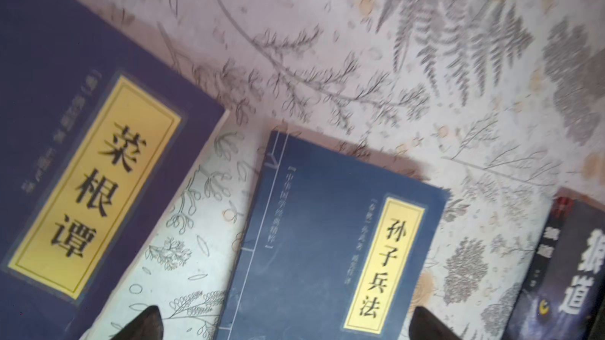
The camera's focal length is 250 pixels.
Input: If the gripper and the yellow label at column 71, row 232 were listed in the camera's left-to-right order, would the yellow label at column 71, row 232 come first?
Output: yes
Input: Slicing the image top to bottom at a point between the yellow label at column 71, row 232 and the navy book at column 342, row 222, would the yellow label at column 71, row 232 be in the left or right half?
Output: left
